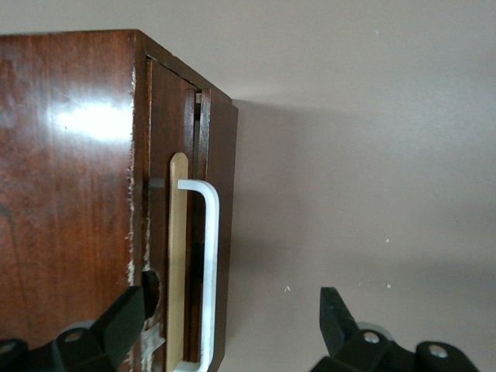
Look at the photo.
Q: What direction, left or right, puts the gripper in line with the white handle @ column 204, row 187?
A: left
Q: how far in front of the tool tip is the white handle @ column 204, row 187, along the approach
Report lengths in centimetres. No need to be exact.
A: 7 cm
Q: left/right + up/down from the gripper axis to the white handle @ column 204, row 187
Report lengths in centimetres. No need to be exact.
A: 2 cm left, 6 cm up
